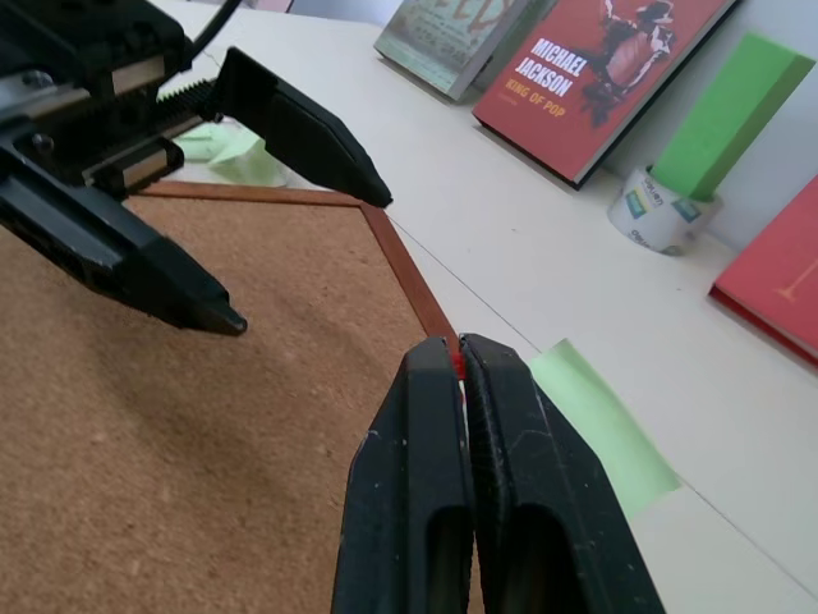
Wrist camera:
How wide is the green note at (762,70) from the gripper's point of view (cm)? ~5.8 centimetres
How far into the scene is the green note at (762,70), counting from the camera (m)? ~0.414 metres
